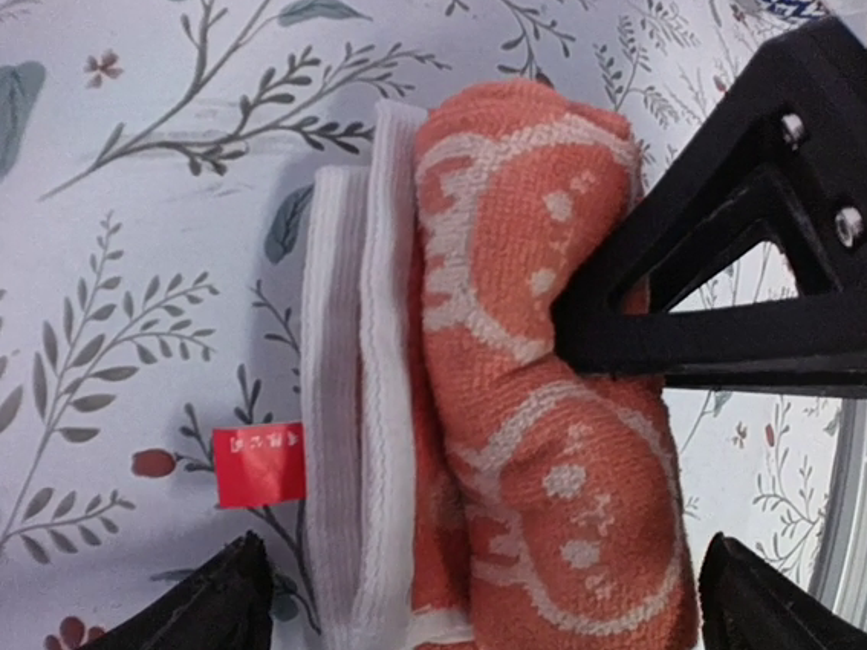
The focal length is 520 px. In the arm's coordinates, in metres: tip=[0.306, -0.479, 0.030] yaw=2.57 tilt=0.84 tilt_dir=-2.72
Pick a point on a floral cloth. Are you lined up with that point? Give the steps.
Floral cloth: pixel (181, 86)
Spot straight below the gripper: (483, 571)
Offset right in the picture: about -0.070 m
Offset up in the picture: about 0.106 m
Picture right, in the arm's axes = (cos(yaw), sin(yaw)) = (cos(2.57), sin(2.57)) = (-0.841, 0.541)
Picture up, in the arm's axes = (-sin(yaw), cos(yaw)) = (-0.541, -0.841)
Move = offset right * picture right + offset up * picture up = -0.070 * (-0.841, 0.541) + 0.106 * (-0.541, -0.841) = (0.002, -0.127) m
New position = tip + move = (0.306, -0.479) + (0.002, -0.127) = (0.308, -0.606) m
Length of the move = sqrt(0.002^2 + (-0.127)^2) = 0.127 m
Lined up (within 0.02 m)? 0.127 >= 0.02, so no
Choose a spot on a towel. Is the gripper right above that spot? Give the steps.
Towel: pixel (561, 458)
Spot straight below the gripper: (483, 571)
Offset right in the picture: about 0.004 m
Offset up in the picture: about 0.023 m
Picture right, in the arm's axes = (cos(yaw), sin(yaw)) = (cos(2.57), sin(2.57)) = (-0.841, 0.541)
Picture up, in the arm's axes = (-sin(yaw), cos(yaw)) = (-0.541, -0.841)
Move = offset right * picture right + offset up * picture up = 0.004 * (-0.841, 0.541) + 0.023 * (-0.541, -0.841) = (-0.016, -0.017) m
New position = tip + move = (0.306, -0.479) + (-0.016, -0.017) = (0.290, -0.496) m
Length of the move = sqrt((-0.016)^2 + (-0.017)^2) = 0.023 m
Lined up (within 0.02 m)? 0.023 >= 0.02, so no
